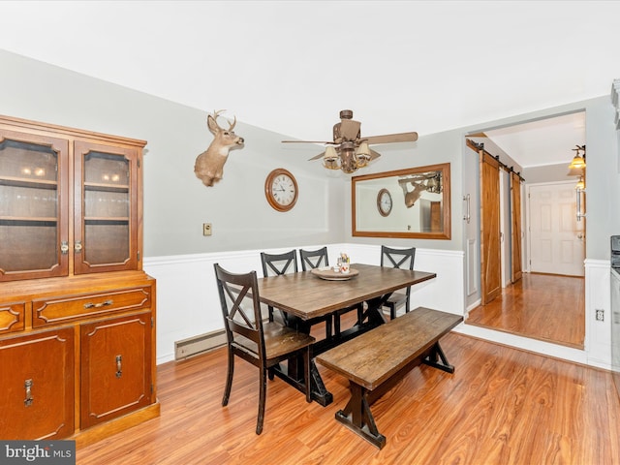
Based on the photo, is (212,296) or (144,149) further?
(212,296)

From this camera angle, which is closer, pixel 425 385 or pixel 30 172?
pixel 30 172

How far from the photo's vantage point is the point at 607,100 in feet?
8.73

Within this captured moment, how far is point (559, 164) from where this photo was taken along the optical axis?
20.9ft

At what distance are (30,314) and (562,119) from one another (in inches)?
215

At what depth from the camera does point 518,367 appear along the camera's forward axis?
2.70m

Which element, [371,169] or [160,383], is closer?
[160,383]

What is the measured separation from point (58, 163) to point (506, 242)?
6543 mm

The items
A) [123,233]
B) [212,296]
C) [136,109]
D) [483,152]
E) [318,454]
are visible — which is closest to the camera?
[318,454]

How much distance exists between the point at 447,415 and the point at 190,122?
329cm

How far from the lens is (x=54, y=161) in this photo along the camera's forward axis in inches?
74.3

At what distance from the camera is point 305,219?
4164 millimetres

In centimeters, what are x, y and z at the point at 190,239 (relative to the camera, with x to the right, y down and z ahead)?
(-119, 7, 294)

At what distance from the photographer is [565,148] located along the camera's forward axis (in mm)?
5254

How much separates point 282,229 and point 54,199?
2.33 meters

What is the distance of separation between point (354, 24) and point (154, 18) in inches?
46.5

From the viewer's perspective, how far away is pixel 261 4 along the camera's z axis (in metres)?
1.62

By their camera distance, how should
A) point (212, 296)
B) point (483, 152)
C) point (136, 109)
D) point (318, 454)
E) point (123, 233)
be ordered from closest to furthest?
1. point (318, 454)
2. point (123, 233)
3. point (136, 109)
4. point (212, 296)
5. point (483, 152)

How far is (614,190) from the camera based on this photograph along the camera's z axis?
104 inches

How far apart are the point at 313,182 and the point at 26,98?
9.89 ft

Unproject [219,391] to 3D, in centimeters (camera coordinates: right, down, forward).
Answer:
(-71, 126, 234)

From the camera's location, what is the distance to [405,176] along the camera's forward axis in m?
4.12

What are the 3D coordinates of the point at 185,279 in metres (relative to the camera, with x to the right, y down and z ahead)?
(-1.23, 0.46, 2.92)
